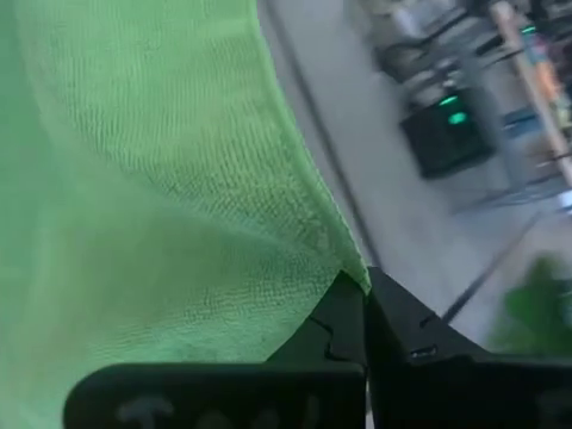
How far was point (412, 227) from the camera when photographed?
2.375 meters

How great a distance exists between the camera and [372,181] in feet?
7.404

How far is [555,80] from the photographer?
249.9 cm

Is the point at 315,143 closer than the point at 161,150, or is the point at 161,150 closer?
the point at 161,150

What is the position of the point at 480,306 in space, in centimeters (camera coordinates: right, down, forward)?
(136.3, 64.6, 259.6)

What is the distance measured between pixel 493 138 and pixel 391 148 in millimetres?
638

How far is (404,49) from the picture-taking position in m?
2.832

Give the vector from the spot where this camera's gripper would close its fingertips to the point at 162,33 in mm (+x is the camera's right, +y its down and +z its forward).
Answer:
(-84, -113, 100)

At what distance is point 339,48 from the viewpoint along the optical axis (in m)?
2.514

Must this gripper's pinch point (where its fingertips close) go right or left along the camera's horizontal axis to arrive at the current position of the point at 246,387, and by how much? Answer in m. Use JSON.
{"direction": "left", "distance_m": 0.023}

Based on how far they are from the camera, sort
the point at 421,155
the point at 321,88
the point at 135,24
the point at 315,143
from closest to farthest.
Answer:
1. the point at 135,24
2. the point at 315,143
3. the point at 321,88
4. the point at 421,155

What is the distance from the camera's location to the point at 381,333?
0.073m

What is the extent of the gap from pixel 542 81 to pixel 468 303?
1494mm

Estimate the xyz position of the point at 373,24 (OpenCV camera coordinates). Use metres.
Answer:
(0.666, -1.439, 2.884)

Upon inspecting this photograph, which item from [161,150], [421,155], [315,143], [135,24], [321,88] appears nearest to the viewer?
[161,150]

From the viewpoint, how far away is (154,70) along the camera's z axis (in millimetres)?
204

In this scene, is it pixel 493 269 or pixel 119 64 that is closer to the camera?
pixel 119 64

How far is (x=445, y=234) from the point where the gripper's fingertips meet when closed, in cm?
272.2

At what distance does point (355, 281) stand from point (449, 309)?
2.517 m

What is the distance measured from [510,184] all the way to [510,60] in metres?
0.892

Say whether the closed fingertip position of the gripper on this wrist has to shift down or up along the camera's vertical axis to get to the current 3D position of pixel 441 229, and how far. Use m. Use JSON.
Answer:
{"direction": "down", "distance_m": 0.084}

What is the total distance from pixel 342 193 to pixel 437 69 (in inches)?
58.16

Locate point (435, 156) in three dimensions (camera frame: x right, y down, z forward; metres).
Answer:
(1.005, -0.387, 2.527)

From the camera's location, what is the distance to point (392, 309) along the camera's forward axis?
0.077 meters

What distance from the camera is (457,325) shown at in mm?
2320

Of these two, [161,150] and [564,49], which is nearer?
[161,150]

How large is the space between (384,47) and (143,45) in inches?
118.29
